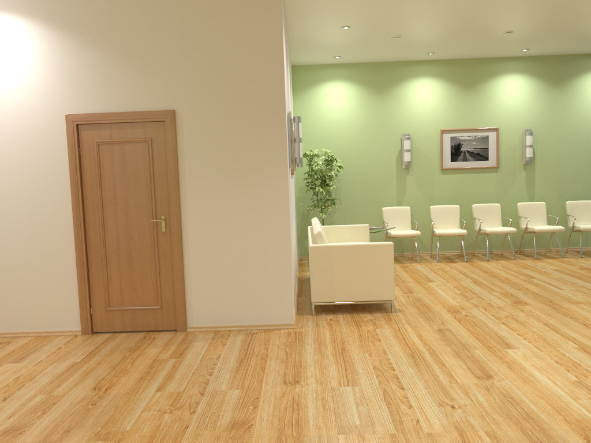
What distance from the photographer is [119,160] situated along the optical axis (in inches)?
191

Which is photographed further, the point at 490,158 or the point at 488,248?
the point at 490,158

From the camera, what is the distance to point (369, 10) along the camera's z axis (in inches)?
233

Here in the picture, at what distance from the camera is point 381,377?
3.68m

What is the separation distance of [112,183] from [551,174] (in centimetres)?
734

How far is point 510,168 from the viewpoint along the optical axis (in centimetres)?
883

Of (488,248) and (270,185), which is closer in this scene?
(270,185)

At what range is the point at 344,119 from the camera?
28.9 ft

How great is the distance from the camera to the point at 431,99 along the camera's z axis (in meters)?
8.75

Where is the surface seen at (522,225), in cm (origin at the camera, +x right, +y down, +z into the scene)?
(383, 6, 863)

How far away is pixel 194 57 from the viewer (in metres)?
4.74

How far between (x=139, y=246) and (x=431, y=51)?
222 inches

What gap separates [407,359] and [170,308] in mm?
2300

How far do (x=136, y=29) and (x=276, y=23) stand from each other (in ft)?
4.25

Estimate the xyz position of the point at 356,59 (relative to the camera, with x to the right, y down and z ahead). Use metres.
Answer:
(1.01, -2.67, 8.43)

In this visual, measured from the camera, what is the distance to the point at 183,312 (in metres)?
4.93

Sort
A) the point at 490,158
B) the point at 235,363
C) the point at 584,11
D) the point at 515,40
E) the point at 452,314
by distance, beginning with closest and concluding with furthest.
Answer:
the point at 235,363 < the point at 452,314 < the point at 584,11 < the point at 515,40 < the point at 490,158

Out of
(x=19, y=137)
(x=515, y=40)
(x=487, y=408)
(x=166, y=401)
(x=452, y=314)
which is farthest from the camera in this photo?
(x=515, y=40)

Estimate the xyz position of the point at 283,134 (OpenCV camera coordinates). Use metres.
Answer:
(-0.12, -0.82, 4.78)

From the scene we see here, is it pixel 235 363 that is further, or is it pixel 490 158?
pixel 490 158

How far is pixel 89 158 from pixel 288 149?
1.92 meters

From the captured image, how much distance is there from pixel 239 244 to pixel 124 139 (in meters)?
1.46

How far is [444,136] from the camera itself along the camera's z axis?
347 inches
